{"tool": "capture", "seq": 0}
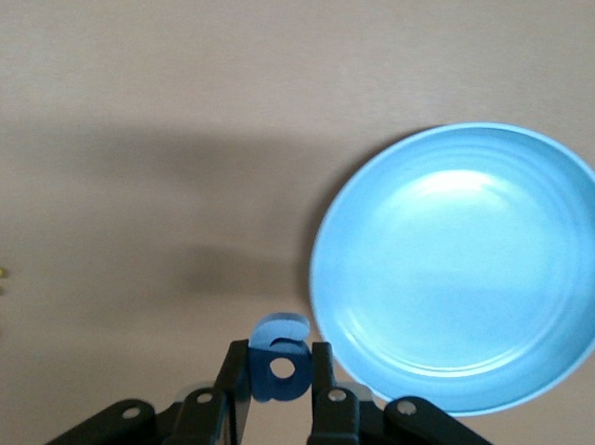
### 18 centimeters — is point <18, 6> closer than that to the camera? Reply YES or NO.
NO

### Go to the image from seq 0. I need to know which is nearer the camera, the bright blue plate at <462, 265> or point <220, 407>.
Point <220, 407>, by the look of it.

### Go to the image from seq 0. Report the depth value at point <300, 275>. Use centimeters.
Depth: 28.2 centimeters.

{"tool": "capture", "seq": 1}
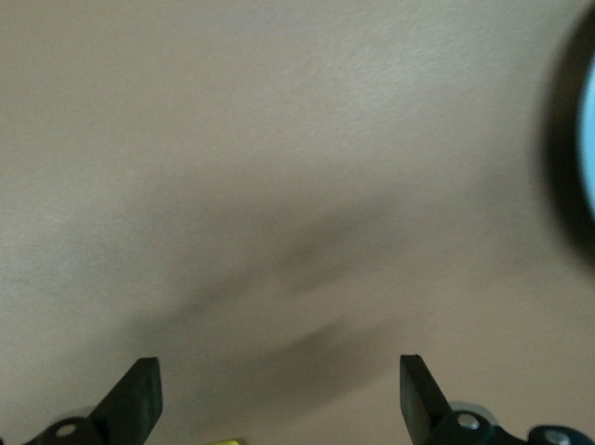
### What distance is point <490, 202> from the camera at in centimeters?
20.6 centimeters, roughly.

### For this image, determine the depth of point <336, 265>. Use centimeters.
The depth is 21.4 centimeters.

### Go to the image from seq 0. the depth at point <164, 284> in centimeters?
Its depth is about 28.7 centimeters.

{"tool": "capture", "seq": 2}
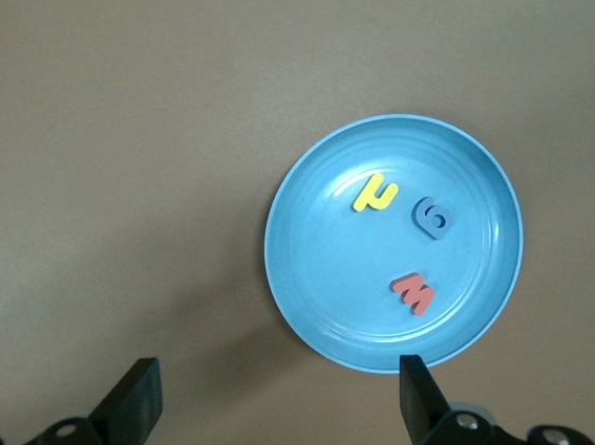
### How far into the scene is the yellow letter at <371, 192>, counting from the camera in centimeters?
It's 30.7 centimeters away.

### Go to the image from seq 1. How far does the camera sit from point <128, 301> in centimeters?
Maybe 22.1 centimeters.

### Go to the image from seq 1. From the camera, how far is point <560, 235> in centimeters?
It's roughly 20.8 centimeters from the lens.

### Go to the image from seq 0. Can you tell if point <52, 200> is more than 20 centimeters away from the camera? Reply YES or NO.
YES

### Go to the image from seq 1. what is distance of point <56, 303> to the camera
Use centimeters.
About 22.2 centimeters from the camera.

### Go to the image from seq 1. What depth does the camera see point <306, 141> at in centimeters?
Estimated at 20.3 centimeters.

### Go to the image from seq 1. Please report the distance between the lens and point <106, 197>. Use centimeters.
21.1 centimeters, roughly.

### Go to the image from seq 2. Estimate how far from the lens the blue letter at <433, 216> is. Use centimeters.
Its depth is about 31.2 centimeters.

